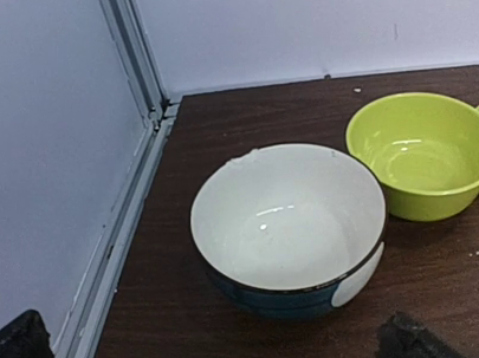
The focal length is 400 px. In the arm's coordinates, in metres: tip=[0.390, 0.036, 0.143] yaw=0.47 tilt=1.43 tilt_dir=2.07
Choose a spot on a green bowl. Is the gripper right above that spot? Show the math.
Green bowl: pixel (432, 150)
Spot straight below the gripper: below the image
Error right in the image ≈ 0.155 m
Error up in the image ≈ 0.186 m
Image right, in the arm's axes = (cos(yaw), sin(yaw)) = (cos(0.47), sin(0.47)) = (0.892, 0.453)
Image up, in the arm's axes = (-sin(yaw), cos(yaw)) = (-0.453, 0.892)
Move = error right · image right + error up · image up = 0.155 · (0.892, 0.453) + 0.186 · (-0.453, 0.892) = (0.054, 0.236) m
Goal = tip + move = (0.390, 0.036) + (0.054, 0.236) = (0.444, 0.272) m
Length of the move = √(0.054² + 0.236²) = 0.242 m
Lined up (within 0.02 m)? 0.242 ≥ 0.02, so no
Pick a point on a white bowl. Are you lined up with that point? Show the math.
White bowl: pixel (287, 219)
Spot straight below the gripper: below the image
Error right in the image ≈ 0.028 m
Error up in the image ≈ 0.136 m
Image right, in the arm's axes = (cos(yaw), sin(yaw)) = (cos(0.47), sin(0.47)) = (0.892, 0.453)
Image up, in the arm's axes = (-sin(yaw), cos(yaw)) = (-0.453, 0.892)
Move = error right · image right + error up · image up = 0.028 · (0.892, 0.453) + 0.136 · (-0.453, 0.892) = (-0.037, 0.134) m
Goal = tip + move = (0.390, 0.036) + (-0.037, 0.134) = (0.353, 0.170) m
Length of the move = √((-0.037)² + 0.134²) = 0.139 m
Lined up (within 0.02 m)? 0.139 ≥ 0.02, so no
